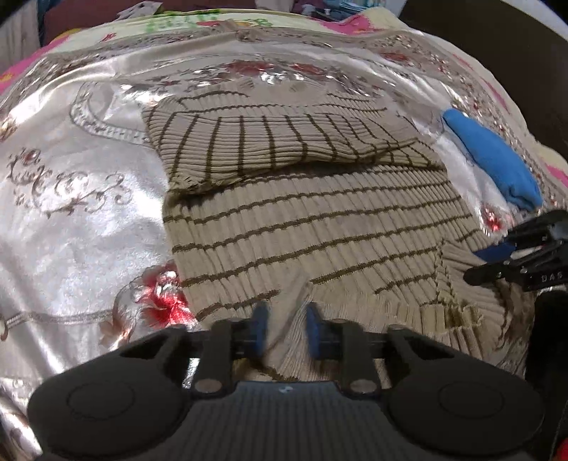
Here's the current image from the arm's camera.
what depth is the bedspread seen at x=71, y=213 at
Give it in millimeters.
About 185 mm.

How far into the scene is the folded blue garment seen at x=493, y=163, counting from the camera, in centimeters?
About 35.0 cm.

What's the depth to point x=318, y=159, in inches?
About 10.3 in.

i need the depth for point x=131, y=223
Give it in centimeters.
About 20.0 cm.

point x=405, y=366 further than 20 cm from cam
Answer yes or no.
No.

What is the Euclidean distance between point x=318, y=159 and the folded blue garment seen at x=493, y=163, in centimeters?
About 35.4 cm.

